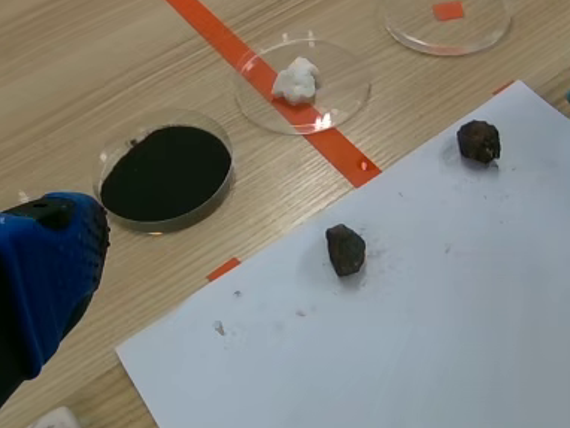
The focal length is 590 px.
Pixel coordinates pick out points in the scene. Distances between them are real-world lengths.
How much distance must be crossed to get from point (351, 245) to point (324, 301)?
0.108 ft

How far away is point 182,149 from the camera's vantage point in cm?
37.5

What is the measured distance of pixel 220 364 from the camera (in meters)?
0.29

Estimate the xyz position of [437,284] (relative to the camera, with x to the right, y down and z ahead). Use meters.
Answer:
(0.080, 0.037, 0.309)

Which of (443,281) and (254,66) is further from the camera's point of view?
(254,66)

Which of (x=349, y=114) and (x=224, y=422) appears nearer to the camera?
(x=224, y=422)

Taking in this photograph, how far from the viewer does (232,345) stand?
30.0 cm

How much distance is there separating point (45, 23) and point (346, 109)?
25.9 centimetres

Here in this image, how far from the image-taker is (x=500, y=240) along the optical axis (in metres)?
0.32

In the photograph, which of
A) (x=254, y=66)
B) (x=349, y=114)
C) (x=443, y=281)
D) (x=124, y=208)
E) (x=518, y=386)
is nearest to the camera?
(x=518, y=386)

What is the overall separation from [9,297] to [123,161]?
0.968 ft

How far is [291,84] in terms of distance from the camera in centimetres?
38.4

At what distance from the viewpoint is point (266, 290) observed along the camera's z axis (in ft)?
1.03

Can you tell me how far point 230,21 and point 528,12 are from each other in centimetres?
21.8

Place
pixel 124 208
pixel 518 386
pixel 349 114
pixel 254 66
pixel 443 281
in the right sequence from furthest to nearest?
pixel 254 66, pixel 349 114, pixel 124 208, pixel 443 281, pixel 518 386

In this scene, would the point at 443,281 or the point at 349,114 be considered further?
the point at 349,114

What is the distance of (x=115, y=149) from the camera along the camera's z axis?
38.3cm

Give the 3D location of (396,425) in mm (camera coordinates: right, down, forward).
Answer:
(51, 98, 271)

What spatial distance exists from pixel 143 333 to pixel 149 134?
14.0 centimetres

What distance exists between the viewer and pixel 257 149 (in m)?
0.37

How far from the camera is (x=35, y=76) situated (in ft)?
1.41

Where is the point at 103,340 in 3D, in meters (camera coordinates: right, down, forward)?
(-0.096, 0.067, 0.307)

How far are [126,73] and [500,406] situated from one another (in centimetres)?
32.6
